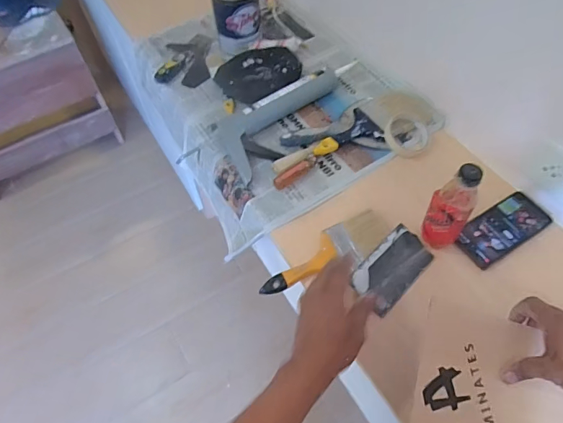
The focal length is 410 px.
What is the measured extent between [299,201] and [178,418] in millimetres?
966

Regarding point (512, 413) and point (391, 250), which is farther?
point (391, 250)

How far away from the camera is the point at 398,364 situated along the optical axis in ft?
1.938

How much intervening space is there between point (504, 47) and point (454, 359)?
0.523m

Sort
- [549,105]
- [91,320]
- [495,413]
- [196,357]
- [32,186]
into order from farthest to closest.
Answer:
[32,186], [91,320], [196,357], [549,105], [495,413]

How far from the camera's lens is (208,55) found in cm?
95.5

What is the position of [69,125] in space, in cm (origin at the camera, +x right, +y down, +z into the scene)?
(-87.0, -35.4, 167.7)

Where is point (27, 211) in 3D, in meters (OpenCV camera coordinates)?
(-1.125, 0.001, 1.812)

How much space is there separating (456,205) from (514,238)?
171 millimetres

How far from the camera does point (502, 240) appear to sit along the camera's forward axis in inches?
26.76

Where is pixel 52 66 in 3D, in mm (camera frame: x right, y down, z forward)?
(-805, -509, 1439)

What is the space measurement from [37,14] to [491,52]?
58.13 inches

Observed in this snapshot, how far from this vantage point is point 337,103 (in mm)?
874

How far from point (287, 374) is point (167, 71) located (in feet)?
2.361

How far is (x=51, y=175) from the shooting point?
1815 millimetres

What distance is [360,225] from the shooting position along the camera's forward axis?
0.689 metres

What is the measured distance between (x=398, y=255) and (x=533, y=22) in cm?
41.4

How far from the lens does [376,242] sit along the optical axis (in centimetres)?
67.6

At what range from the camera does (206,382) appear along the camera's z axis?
1348 mm

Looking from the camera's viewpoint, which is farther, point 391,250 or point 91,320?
point 91,320

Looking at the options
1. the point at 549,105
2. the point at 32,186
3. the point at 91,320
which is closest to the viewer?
the point at 549,105

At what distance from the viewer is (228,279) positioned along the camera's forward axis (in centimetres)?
148.5

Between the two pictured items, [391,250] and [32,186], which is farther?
[32,186]
